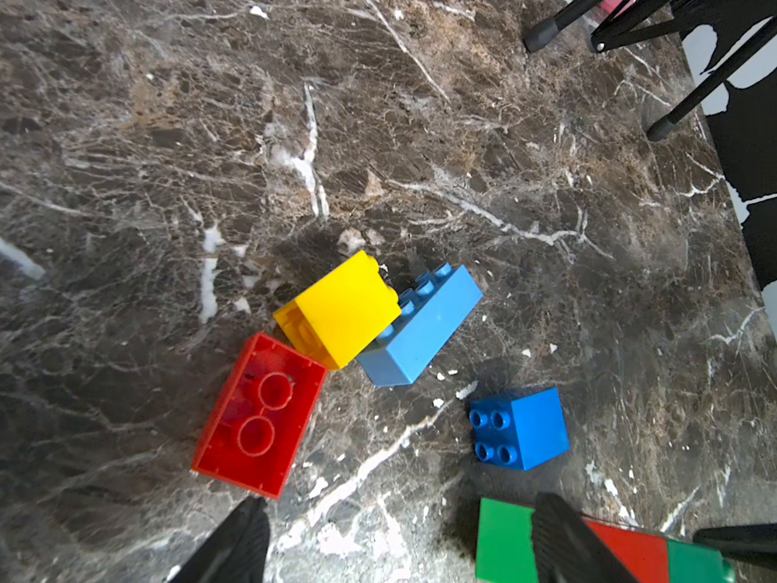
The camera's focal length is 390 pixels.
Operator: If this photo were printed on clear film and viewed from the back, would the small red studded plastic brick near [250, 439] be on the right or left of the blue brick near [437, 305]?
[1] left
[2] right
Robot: [2]
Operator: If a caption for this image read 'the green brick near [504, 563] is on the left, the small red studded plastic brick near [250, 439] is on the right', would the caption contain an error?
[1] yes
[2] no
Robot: [1]
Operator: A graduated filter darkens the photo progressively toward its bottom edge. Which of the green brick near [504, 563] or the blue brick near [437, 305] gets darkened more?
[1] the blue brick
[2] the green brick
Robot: [2]
